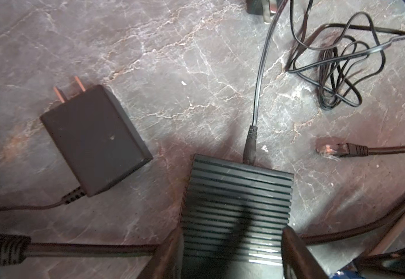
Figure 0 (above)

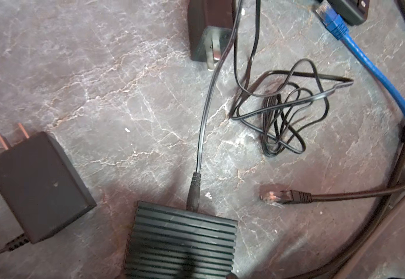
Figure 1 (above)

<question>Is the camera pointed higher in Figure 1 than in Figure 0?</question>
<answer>Yes</answer>
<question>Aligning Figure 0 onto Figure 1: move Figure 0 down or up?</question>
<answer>Down</answer>
